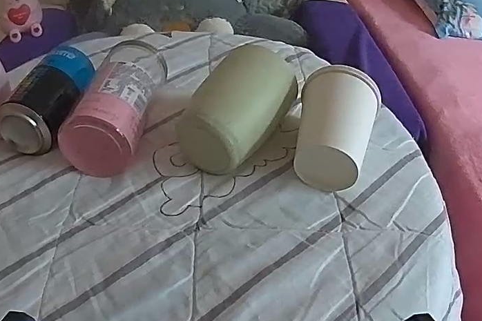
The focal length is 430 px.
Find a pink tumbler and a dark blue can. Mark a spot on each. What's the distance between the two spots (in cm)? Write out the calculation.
Pink tumbler: pixel (114, 118), depth ≈ 33.4 cm
Dark blue can: pixel (45, 104), depth ≈ 36.6 cm
Gap across the image ≈ 7.9 cm
Depth gap = 36.6 - 33.4 = 3.2 cm
Straight-line distance = √(gap across the image² + depth gap²) = √(7.9² + 3.2²) = 8.5 cm
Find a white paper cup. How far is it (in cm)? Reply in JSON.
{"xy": [335, 128], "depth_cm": 31.8}
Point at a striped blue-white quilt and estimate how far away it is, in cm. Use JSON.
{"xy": [156, 277], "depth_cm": 29.0}
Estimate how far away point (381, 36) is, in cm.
89.0
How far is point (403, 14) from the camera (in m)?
0.962
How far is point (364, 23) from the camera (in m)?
0.972
